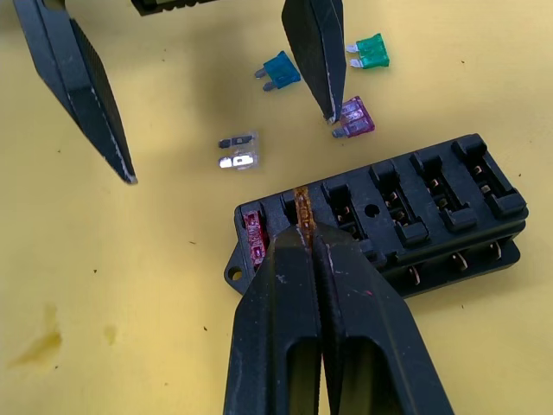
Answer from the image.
Along the viewing direction, how far away is the point at x=181, y=277 (cm)?
Answer: 13.9 cm.
i need the depth for the point at x=336, y=316
Use cm.
Answer: 6.2 cm.
Quick one: depth of the point at x=416, y=206 (cm)?
Answer: 12.0 cm.
What is the Euclidean distance between the point at x=139, y=323 and the point at x=181, y=277 (cm)?
Answer: 2.3 cm.
Let me check the distance from the point at x=534, y=290 to the point at x=336, y=316. Use cm.
Answer: 10.5 cm.
How far back from the lens is the point at x=139, y=323 (cm)?
Answer: 13.4 cm.
Checking: how far is the point at x=416, y=206 from the point at x=191, y=201 (cm)?
Answer: 9.2 cm.
